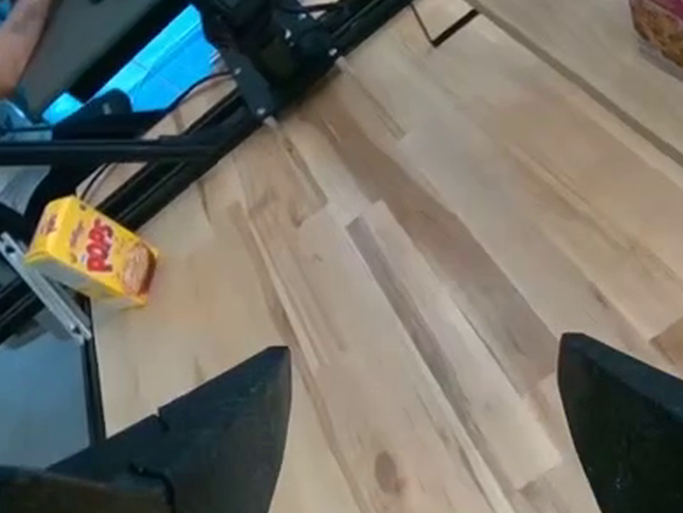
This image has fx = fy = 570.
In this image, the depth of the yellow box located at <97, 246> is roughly 60.7 cm.
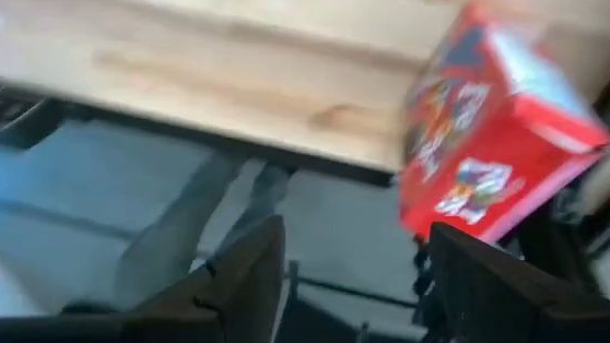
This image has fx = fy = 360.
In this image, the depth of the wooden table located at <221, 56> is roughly 26.1 cm.
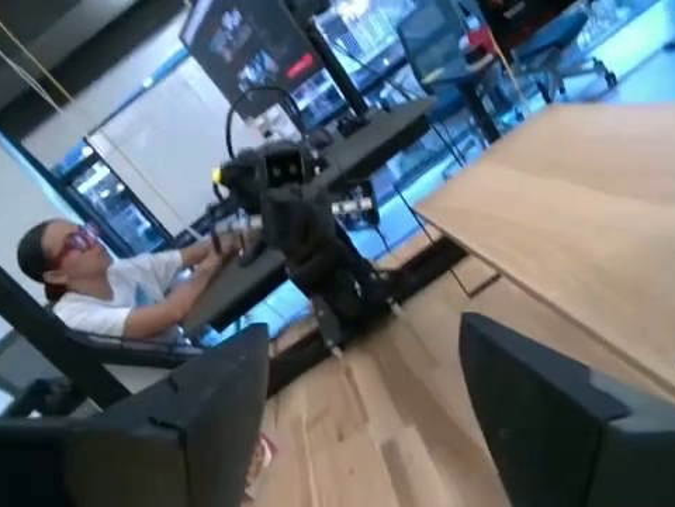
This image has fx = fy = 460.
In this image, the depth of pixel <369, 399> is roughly 55.1 cm.
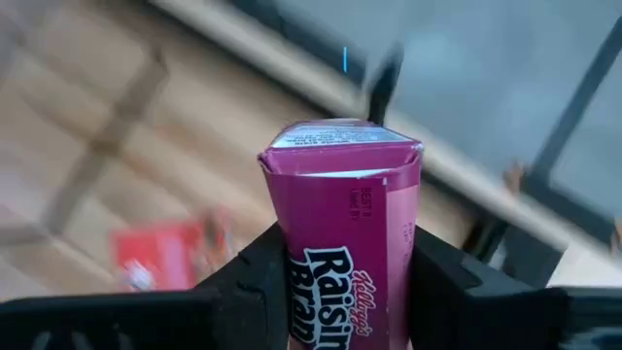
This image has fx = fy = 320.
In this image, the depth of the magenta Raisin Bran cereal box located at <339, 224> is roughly 7.3 cm.
